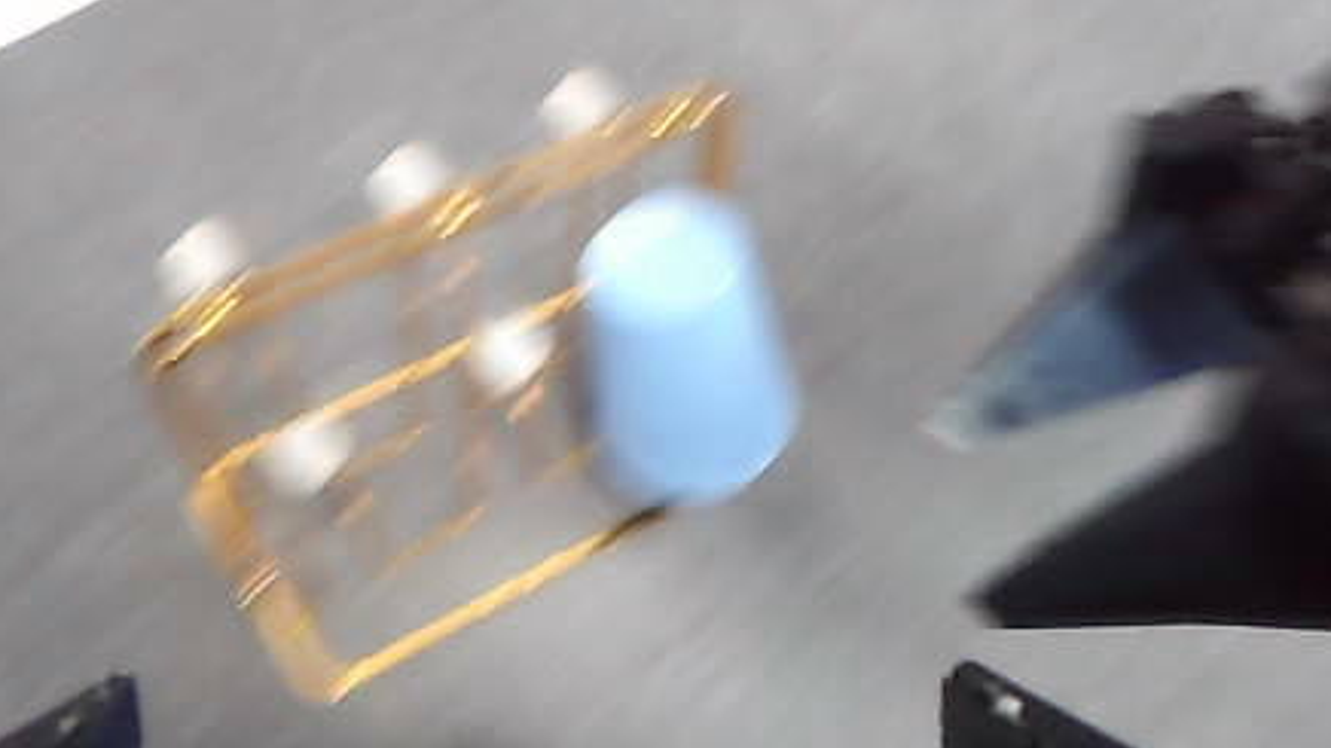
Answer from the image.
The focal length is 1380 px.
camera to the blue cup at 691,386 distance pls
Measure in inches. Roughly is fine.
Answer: 21 inches
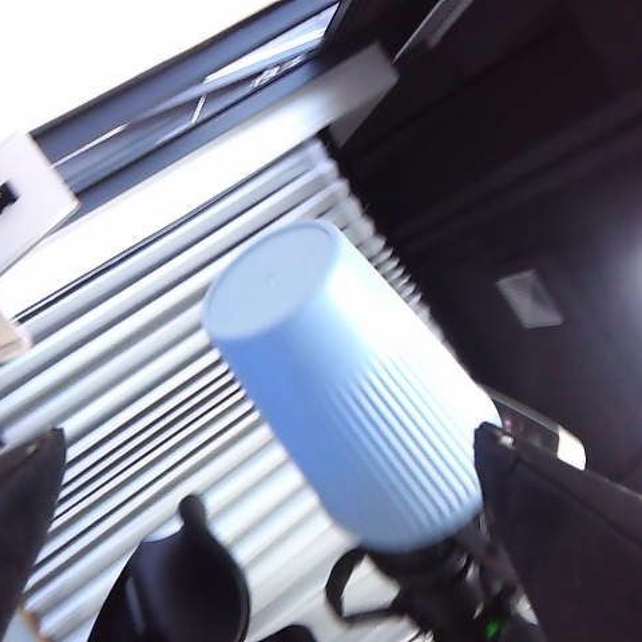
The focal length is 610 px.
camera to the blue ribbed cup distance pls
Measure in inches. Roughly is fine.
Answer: 9 inches
